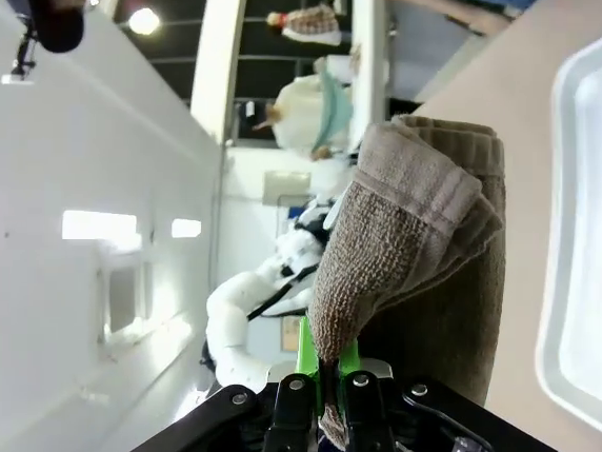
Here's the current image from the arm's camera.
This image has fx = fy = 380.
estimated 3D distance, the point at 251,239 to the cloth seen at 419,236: 576.6 centimeters
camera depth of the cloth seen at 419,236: 10.5 centimeters
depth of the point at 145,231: 332.9 centimeters
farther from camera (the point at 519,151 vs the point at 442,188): the point at 519,151
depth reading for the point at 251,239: 581.4 centimeters
